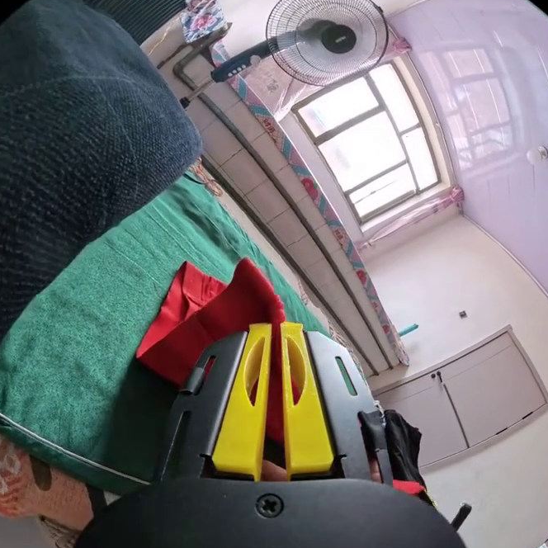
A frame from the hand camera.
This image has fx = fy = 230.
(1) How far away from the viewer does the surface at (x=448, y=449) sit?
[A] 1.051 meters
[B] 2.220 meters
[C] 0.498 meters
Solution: [B] 2.220 meters
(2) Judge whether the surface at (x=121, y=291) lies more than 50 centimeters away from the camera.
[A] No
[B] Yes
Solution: [A] No
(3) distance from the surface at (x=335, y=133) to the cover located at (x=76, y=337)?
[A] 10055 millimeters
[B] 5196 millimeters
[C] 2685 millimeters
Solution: [B] 5196 millimeters
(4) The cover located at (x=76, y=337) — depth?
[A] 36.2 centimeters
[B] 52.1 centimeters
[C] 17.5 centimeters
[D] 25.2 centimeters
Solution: [D] 25.2 centimeters
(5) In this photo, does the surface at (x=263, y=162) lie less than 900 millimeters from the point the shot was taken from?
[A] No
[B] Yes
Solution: [A] No
